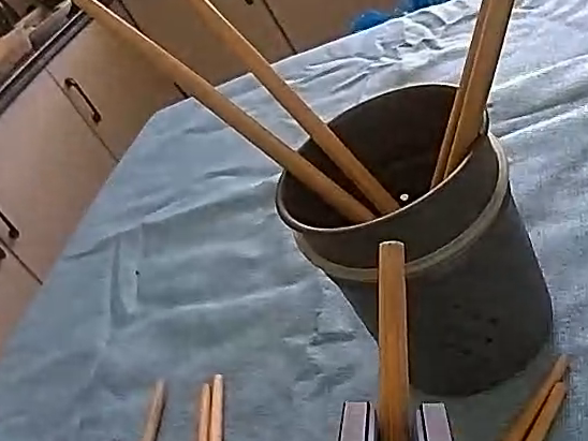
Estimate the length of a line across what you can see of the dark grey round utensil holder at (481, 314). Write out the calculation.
Actual span ≈ 12.3 cm
Opposite edges: (336, 118), (530, 358)
Span in the image = √((530 − 336)² + (358 − 118)²) = 309 px
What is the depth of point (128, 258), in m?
0.47
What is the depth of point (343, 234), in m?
0.21
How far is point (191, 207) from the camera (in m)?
0.48
